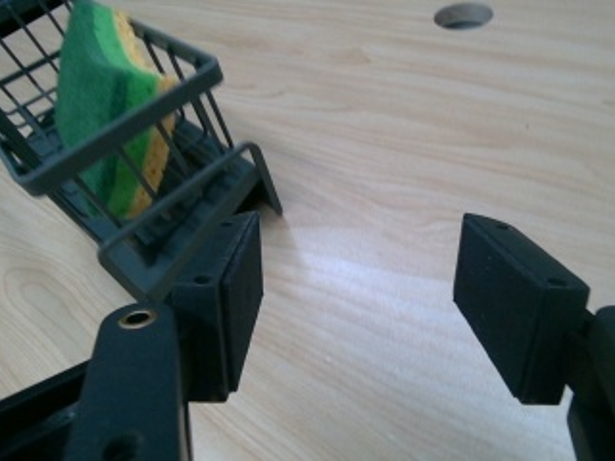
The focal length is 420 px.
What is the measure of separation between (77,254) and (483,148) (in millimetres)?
266

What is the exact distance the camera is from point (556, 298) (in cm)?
6.9

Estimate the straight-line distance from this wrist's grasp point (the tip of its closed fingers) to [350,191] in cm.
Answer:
14.8

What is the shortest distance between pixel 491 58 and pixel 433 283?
8.16 inches

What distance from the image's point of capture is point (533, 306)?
0.07 meters

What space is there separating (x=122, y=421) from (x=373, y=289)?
0.563 feet

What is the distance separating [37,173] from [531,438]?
210 mm

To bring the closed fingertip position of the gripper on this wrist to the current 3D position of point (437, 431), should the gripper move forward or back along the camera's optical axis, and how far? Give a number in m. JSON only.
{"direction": "forward", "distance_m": 0.054}

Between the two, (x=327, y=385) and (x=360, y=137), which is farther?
(x=360, y=137)

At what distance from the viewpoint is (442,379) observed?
0.18 metres

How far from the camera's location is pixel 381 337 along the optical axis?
0.639ft

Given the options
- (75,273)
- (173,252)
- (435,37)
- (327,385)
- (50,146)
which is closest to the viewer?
(327,385)

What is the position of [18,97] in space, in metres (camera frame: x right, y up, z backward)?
(-0.298, 0.138, -0.442)

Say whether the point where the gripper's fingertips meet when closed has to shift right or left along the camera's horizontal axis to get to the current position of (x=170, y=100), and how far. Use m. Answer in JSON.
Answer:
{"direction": "left", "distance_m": 0.070}

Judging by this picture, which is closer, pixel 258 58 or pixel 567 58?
pixel 567 58

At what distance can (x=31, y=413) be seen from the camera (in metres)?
0.06

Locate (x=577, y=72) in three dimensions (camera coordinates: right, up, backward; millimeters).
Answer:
(190, 112, -283)

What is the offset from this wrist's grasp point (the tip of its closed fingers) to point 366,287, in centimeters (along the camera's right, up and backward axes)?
(1.6, -2.3, -10.1)

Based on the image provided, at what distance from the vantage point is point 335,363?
0.630 ft

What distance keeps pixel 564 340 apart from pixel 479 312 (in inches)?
0.84

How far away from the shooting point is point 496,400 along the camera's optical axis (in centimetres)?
16.8

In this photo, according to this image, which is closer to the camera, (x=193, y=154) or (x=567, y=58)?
(x=193, y=154)

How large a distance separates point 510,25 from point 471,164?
0.17m

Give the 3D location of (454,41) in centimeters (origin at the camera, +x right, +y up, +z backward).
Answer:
(12.2, 15.6, -33.7)

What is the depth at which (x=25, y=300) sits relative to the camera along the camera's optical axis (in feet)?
0.85

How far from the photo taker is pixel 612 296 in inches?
7.21

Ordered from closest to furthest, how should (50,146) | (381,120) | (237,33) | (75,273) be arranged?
(75,273)
(381,120)
(50,146)
(237,33)
